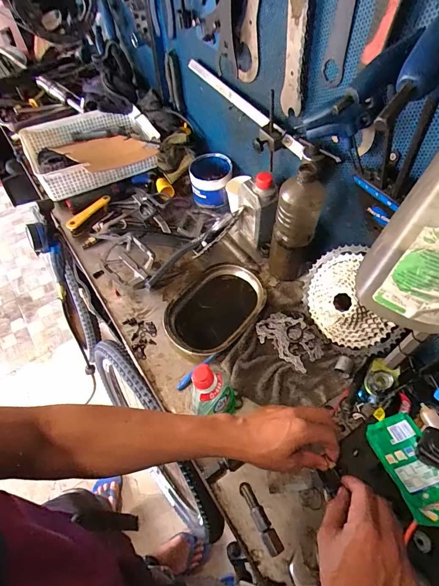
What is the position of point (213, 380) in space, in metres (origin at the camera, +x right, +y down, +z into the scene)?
(-0.008, 0.125, 0.486)

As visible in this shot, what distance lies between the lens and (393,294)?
0.186 meters

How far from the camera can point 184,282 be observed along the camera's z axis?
2.456 feet

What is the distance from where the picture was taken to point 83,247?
81.3 centimetres

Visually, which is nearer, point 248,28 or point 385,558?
point 385,558

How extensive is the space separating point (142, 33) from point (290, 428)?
3.167 feet

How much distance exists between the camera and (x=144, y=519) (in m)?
1.224

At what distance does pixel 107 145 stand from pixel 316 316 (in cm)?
71.1

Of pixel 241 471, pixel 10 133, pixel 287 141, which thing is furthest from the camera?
pixel 10 133

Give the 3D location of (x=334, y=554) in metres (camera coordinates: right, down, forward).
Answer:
(0.118, 0.270, 0.350)

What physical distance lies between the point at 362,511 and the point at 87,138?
1048 mm

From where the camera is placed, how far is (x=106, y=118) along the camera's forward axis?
99.4cm

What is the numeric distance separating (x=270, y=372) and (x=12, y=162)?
3.598 ft

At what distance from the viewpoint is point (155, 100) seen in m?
0.942

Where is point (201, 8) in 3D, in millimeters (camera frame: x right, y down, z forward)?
(-33, -521, 621)

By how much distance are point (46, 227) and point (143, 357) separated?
0.413m

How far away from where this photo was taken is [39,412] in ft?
1.252

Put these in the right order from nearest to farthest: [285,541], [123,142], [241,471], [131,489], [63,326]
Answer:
[285,541] < [241,471] < [123,142] < [131,489] < [63,326]

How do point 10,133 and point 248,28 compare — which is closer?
point 248,28

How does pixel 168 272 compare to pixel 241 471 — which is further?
pixel 168 272

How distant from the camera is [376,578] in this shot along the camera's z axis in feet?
1.066

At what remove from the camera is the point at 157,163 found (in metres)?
0.881

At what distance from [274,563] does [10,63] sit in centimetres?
144.7
